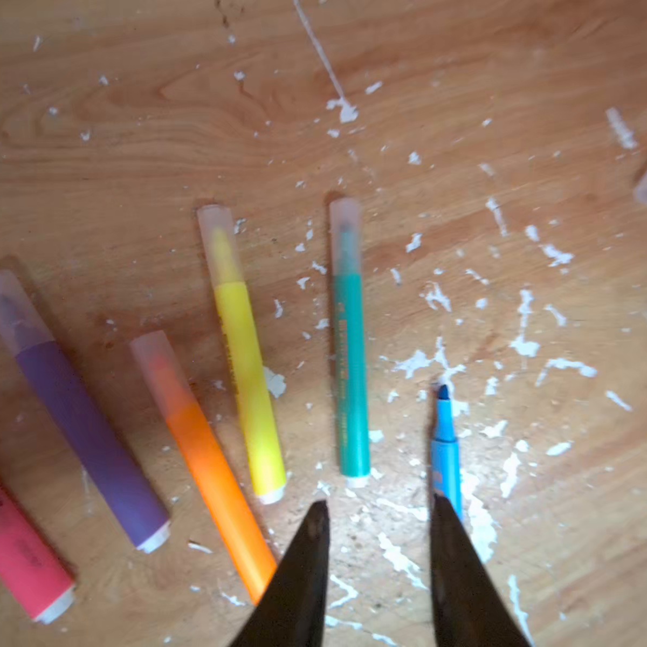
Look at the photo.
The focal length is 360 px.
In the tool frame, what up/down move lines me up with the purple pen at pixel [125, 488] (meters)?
Down: 0.048 meters.
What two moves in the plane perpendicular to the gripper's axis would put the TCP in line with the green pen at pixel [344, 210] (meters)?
Left: 0.013 meters; up: 0.047 meters.
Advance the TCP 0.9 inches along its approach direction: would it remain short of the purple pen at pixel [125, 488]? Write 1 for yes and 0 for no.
1
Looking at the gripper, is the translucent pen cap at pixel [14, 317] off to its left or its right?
Left.
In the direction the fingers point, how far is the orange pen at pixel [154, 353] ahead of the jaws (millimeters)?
76 millimeters.
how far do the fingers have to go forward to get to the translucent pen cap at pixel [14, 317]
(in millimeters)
75 millimeters.
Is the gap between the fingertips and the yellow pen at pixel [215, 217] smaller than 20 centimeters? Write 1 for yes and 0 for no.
1
